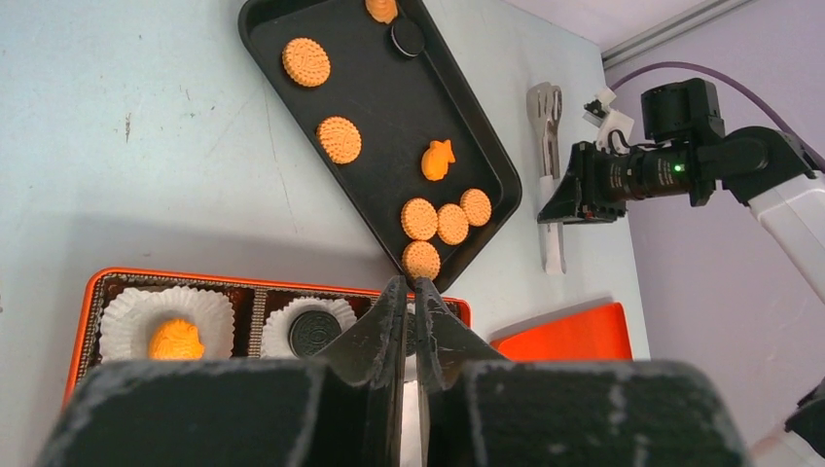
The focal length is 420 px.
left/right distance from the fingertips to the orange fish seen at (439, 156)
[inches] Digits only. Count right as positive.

+1.2

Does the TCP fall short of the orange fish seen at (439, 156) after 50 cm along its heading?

no

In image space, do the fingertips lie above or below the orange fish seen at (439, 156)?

below

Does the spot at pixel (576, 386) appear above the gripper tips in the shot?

no

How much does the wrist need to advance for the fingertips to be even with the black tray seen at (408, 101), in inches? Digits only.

14.1

